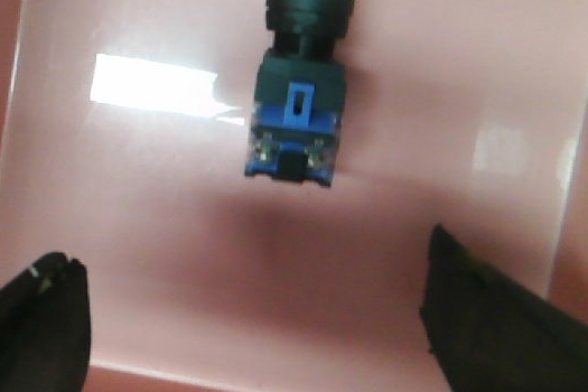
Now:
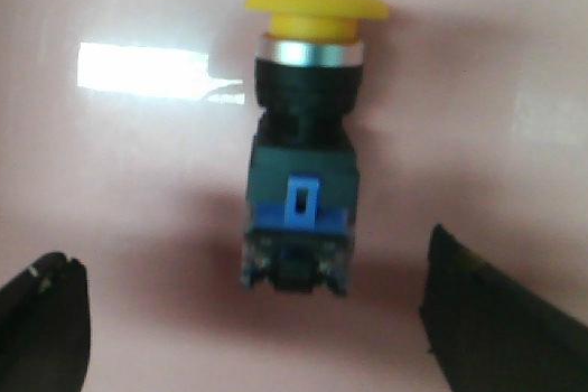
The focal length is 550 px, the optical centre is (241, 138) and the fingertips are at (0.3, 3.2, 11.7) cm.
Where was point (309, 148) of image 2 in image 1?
[307, 60]
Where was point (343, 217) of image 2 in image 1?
[332, 120]
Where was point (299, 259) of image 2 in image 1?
[294, 153]
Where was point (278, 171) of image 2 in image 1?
[281, 78]
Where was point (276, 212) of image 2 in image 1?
[277, 113]
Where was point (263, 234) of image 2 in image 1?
[266, 130]
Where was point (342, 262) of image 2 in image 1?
[329, 162]
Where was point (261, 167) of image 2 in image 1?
[267, 74]
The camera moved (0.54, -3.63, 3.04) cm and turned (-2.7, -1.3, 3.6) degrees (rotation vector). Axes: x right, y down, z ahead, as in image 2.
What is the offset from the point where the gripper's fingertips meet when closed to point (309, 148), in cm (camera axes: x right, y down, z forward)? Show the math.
Match in image 1: (307, 60)
Lens distortion: small
With the camera's turn undone = (307, 60) rotated by (2.7, 1.3, -3.6) degrees = (314, 29)
Shift in y = 29 − 148 = -119 px
Pixels from centre = 29 − 138 = -109 px
Depth = (focal length × move down − pixels from centre × move ahead) ÷ shift = (550 × (-3.63) − (-109) × 3.04) ÷ (-119) = (-1996.5 − (-331.36)) ÷ (-119) = -1665.14 ÷ (-119) = 14.0 cm
Right of the camera = (x − centre x) × depth ÷ focal length = (309 − 241) × 14.0 ÷ 550 = 1.7 cm
Down from the camera = (y − centre y) × depth ÷ focal length = (148 − 138) × 14.0 ÷ 550 = 0.3 cm
Offset = (right, down, depth) − fingertips = (1.7, 0.3, 14.0) − (0.3, 3.2, 11.7) = (1.4, -2.9, 2.3) cm
Between the fingers? no
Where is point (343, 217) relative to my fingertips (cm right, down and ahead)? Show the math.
Match in image 1: (332, 120)
Lens distortion: small
With the camera's turn undone = (332, 120) rotated by (2.7, 1.3, -3.6) degrees = (343, 88)
Shift in y = 88 − 217 = -129 px
Pixels from centre = 88 − 138 = -50 px
Depth = (focal length × move down − pixels from centre × move ahead) ÷ shift = (550 × (-3.63) − (-50) × 3.04) ÷ (-129) = (-1996.5 − (-152)) ÷ (-129) = -1844.5 ÷ (-129) = 14.3 cm
Right of the camera = (x − centre x) × depth ÷ focal length = (343 − 241) × 14.3 ÷ 550 = 2.7 cm
Down from the camera = (y − centre y) × depth ÷ focal length = (217 − 138) × 14.3 ÷ 550 = 2.1 cm
Offset = (right, down, depth) − fingertips = (2.7, 2.1, 14.3) − (0.3, 3.2, 11.7) = (2.4, -1.1, 2.6) cm
Between the fingers? no
